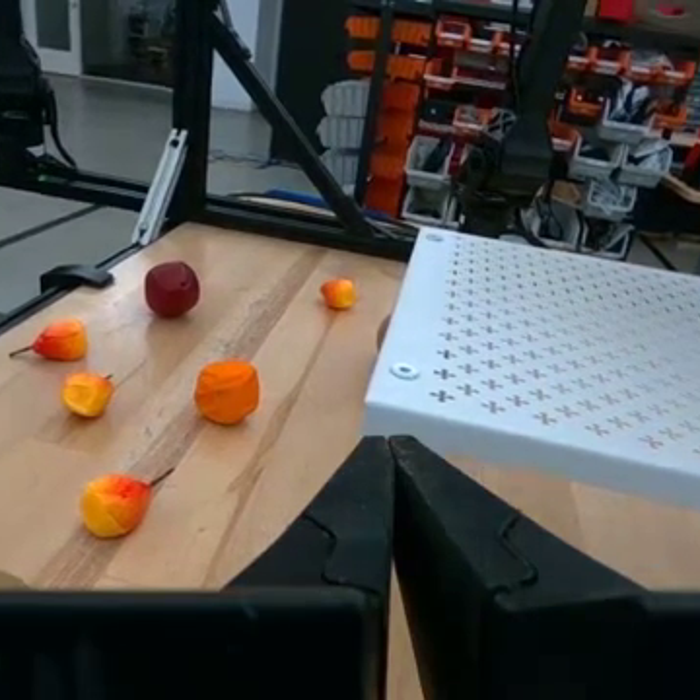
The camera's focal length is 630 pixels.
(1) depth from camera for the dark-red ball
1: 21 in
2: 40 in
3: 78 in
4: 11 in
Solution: 1
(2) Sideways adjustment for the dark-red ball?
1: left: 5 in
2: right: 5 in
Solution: 1
